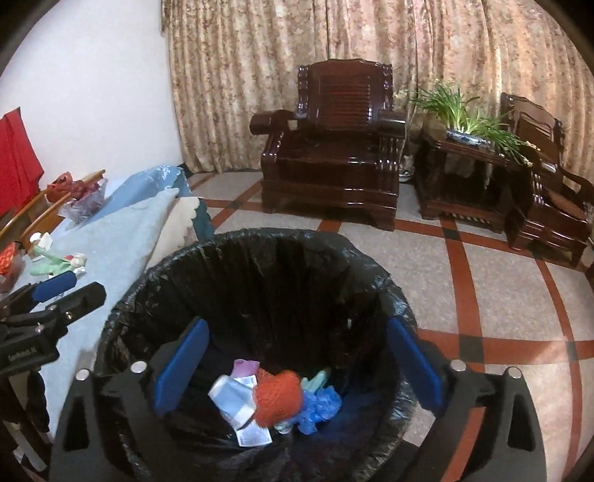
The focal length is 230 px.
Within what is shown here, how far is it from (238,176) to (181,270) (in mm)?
2035

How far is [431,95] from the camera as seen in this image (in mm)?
1092

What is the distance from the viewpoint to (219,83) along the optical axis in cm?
179.5

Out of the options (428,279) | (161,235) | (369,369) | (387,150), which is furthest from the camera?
(387,150)

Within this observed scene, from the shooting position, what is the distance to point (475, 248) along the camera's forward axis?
1.000 meters

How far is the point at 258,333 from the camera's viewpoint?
0.360 m

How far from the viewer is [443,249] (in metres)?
1.021

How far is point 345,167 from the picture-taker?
1.113m

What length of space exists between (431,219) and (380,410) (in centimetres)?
137.6

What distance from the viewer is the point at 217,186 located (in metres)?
1.997

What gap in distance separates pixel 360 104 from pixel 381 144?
60.6 centimetres

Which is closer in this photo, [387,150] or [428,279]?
[428,279]

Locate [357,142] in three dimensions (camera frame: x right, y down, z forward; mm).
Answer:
(424, -705, 1496)

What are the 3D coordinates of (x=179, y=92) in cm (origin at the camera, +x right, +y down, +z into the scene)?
(-131.9, -169.3, 195.5)

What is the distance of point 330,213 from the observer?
1395mm

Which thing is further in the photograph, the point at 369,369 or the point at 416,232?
the point at 416,232

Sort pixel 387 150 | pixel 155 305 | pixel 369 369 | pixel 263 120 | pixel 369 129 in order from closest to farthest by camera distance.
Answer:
pixel 369 369
pixel 155 305
pixel 387 150
pixel 263 120
pixel 369 129

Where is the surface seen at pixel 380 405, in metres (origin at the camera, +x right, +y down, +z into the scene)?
(0.070, 0.138, 0.148)

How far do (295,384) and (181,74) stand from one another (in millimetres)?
2866

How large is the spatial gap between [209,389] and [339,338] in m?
0.237

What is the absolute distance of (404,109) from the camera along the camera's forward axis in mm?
1381

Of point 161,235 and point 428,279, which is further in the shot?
point 428,279

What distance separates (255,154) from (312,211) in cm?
115.4
